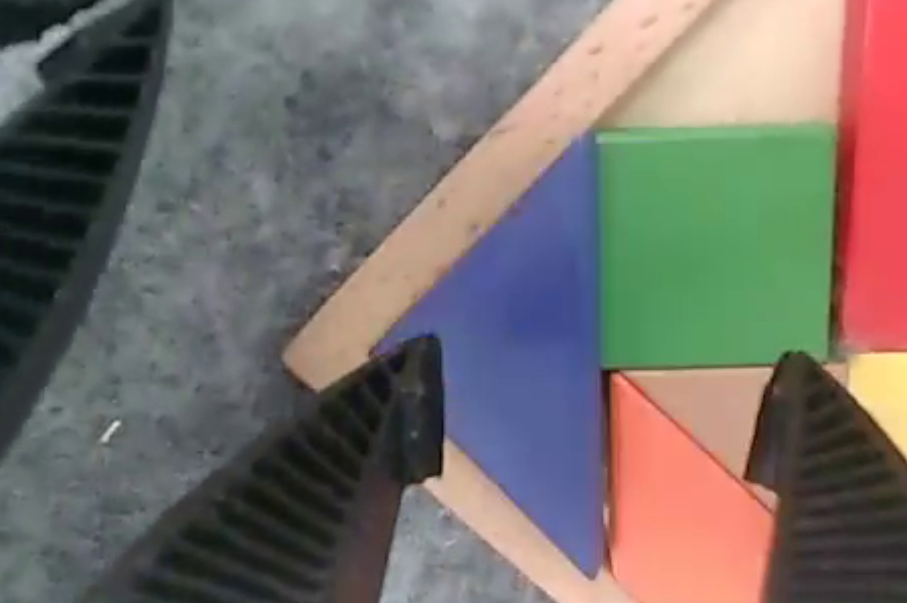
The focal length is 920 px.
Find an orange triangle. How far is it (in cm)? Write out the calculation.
Location: (679, 539)
Edges: (624, 589), (728, 473)
Size in pixels = √((728 − 624)² + (589 − 473)²) = 156 px
Actual size ≈ 2.5 cm
Distance = focal length × actual size ÷ size in pixels = 920 × 2.5 ÷ 156 = 14.7 cm
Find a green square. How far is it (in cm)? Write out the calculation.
Location: (715, 243)
Edges: (715, 128), (720, 365)
Size in pixels = √((720 − 715)² + (365 − 128)²) = 237 px
Actual size ≈ 3.6 cm
Distance = focal length × actual size ÷ size in pixels = 920 × 3.6 ÷ 237 = 14.0 cm
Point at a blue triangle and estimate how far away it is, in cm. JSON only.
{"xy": [527, 349], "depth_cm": 13.9}
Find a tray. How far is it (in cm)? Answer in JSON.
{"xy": [661, 23], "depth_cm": 13.2}
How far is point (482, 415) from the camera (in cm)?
14.2
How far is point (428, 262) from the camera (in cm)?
14.0
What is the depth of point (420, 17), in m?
0.138
